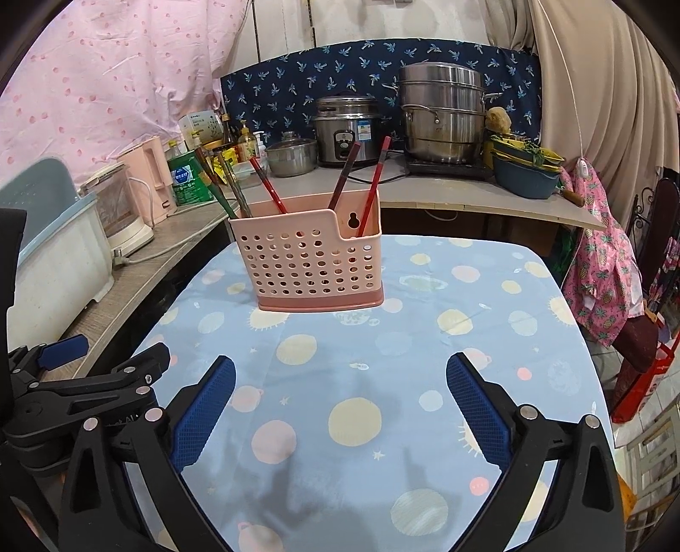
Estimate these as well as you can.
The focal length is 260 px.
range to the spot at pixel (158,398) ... 26.1cm
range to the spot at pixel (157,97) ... 60.1cm
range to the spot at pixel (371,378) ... 27.3cm
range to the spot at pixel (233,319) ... 37.0cm
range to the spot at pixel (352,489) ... 18.0cm
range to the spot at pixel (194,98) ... 79.5cm
